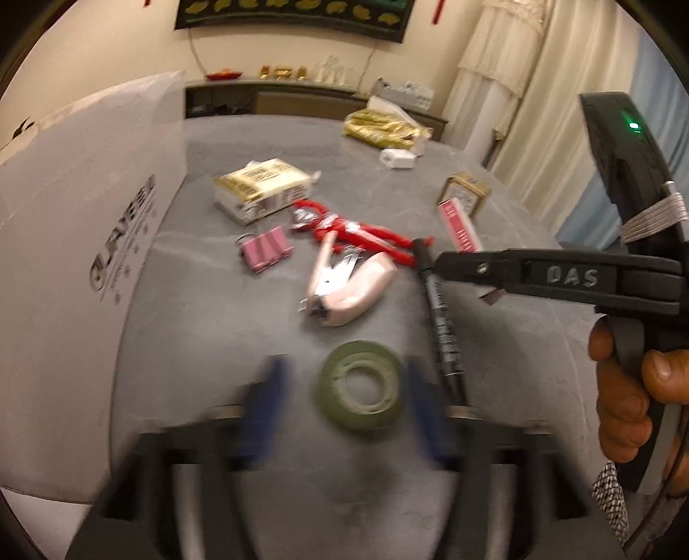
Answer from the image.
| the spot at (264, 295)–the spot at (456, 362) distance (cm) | 12.2 |
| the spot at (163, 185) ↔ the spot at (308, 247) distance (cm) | 14.1 |
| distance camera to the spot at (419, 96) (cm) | 142.5 |
